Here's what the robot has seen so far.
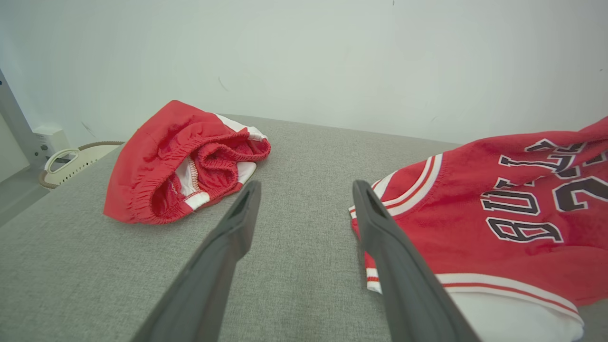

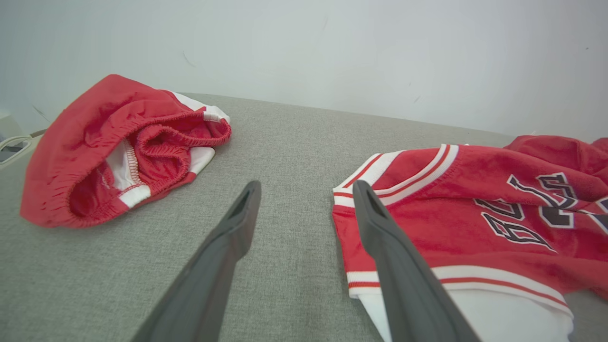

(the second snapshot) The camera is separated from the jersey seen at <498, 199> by 19.8cm.
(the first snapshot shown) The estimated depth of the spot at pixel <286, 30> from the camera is 50.8cm.
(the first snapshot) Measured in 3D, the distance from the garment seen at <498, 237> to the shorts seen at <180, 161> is 30.0cm.
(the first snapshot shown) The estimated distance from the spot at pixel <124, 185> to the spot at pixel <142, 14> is 52.7cm.
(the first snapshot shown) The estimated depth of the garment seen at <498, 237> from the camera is 20.4cm.
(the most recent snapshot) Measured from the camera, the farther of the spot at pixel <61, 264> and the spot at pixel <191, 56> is the spot at pixel <191, 56>.
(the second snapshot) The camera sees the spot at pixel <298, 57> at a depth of 50.7cm.
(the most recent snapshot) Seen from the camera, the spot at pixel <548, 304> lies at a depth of 13.5cm.
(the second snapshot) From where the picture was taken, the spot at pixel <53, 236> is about 15.3cm away.
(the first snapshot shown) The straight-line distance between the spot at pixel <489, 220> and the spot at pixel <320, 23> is 47.9cm.
